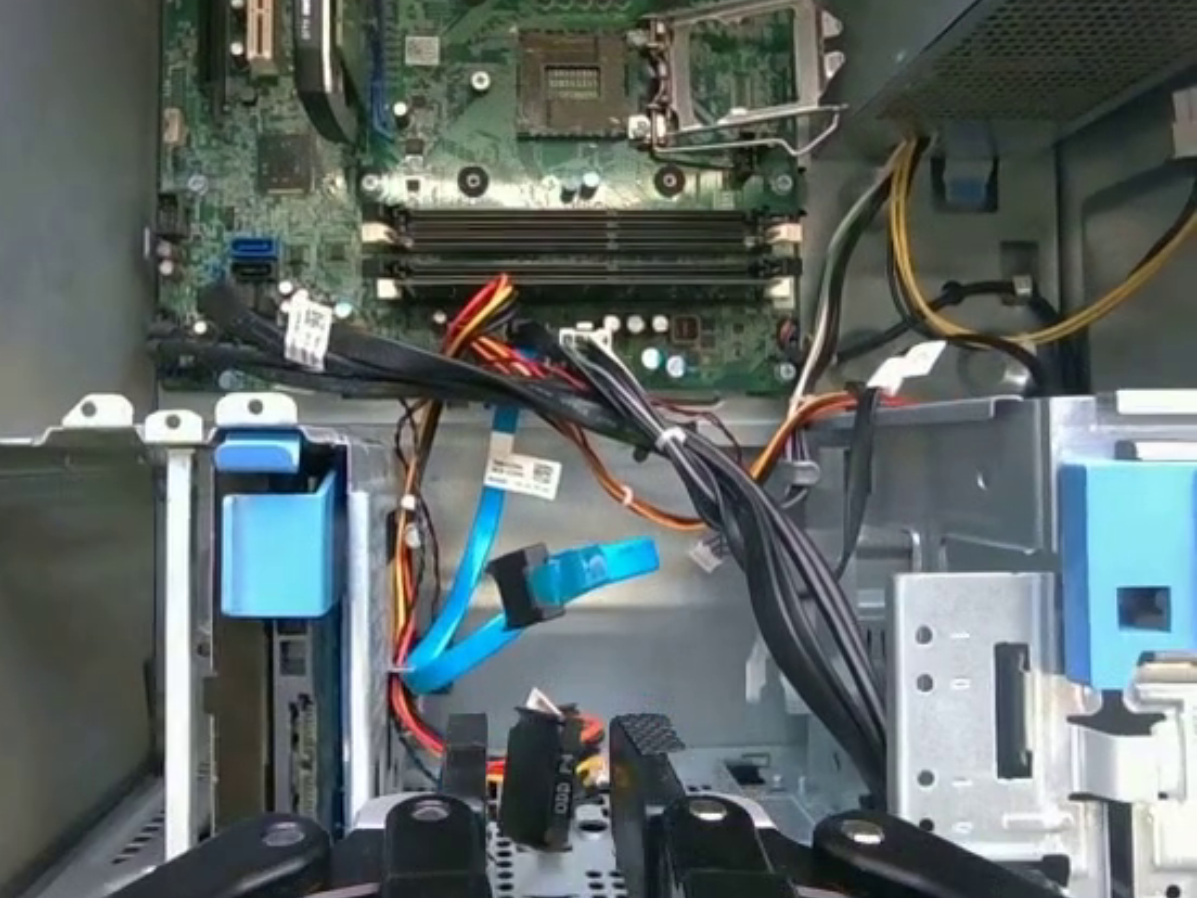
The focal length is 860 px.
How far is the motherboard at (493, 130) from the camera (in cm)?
32.1
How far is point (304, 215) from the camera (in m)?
0.326
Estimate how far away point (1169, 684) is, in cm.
17.8
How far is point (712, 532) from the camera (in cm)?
33.5
